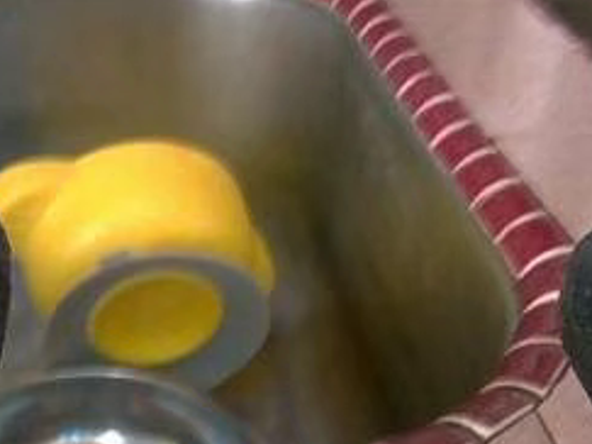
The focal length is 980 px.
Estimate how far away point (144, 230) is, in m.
0.403
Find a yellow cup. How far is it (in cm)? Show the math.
Location: (140, 198)
Edges: (30, 293), (241, 193)
Apparent size = √((241 − 30)² + (293 − 193)²) = 233 px
Physical size ≈ 10.1 cm
Depth = focal length × physical size / apparent size = 980 × 10.1 / 233 = 42.5 cm
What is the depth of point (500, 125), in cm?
33.5
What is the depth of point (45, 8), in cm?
47.3
